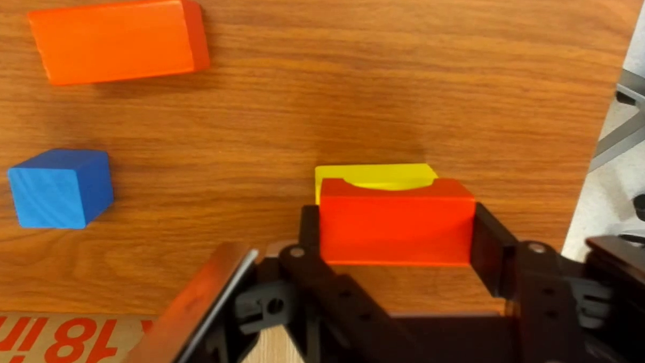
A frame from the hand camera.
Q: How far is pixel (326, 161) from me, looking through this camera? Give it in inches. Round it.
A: 8in
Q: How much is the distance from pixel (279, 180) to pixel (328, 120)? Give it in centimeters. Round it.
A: 4cm
